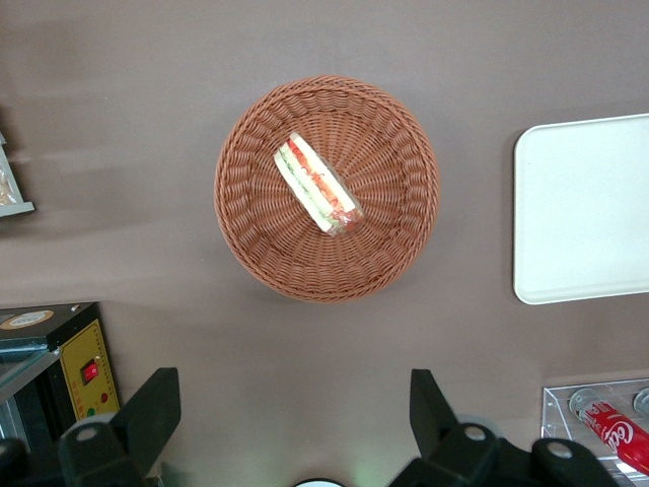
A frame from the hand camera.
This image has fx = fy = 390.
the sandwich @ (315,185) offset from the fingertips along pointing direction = 317 millimetres
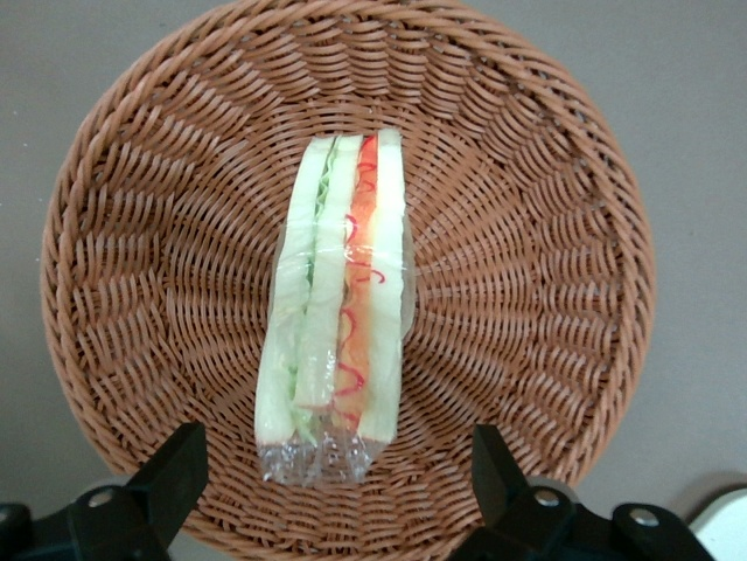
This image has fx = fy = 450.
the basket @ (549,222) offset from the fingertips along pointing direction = 92 millimetres
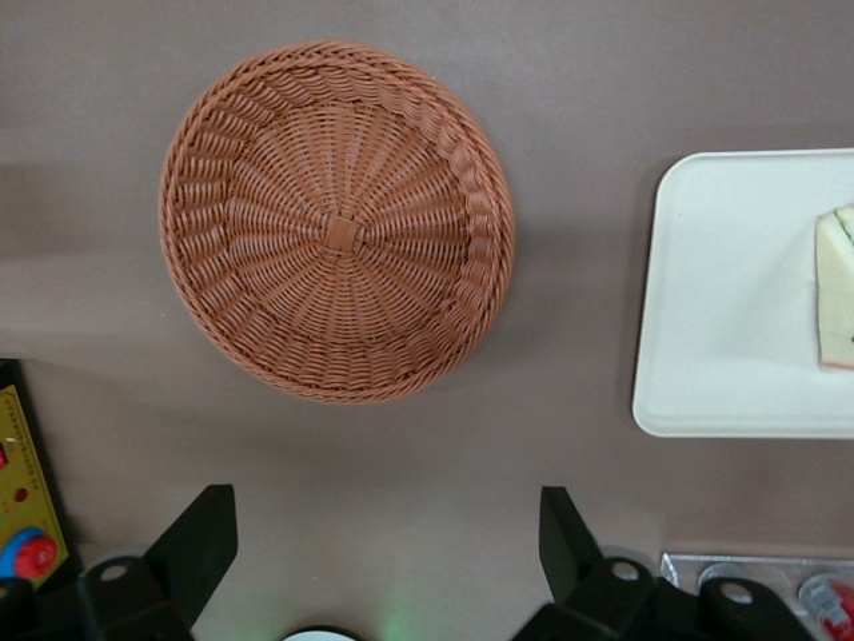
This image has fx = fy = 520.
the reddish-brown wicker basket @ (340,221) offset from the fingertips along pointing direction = 314 millimetres
